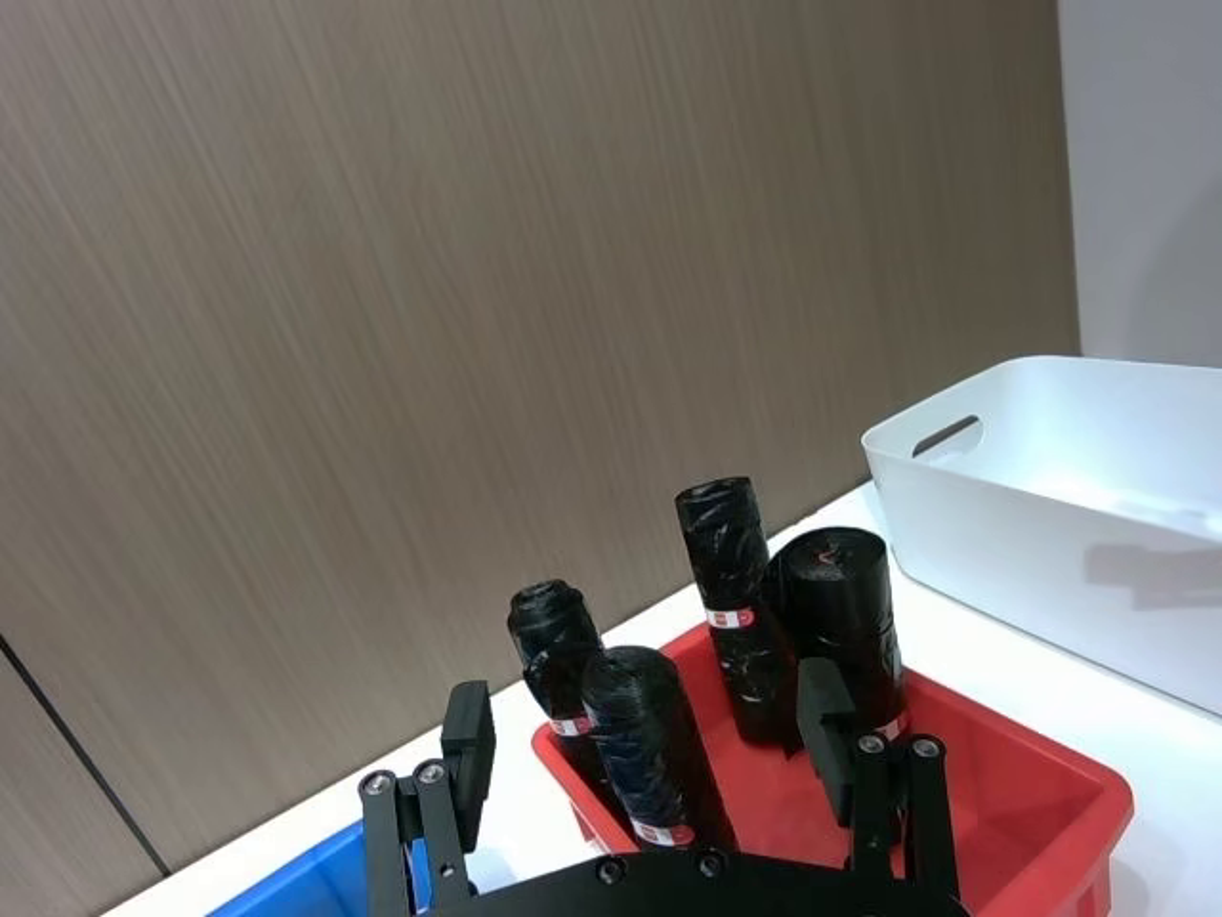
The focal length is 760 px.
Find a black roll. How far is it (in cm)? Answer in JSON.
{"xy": [646, 736], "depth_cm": 29.4}
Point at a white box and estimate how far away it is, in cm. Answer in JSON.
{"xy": [1007, 511], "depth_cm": 45.1}
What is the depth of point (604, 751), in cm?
30.0
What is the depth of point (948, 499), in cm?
49.4
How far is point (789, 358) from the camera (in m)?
0.677
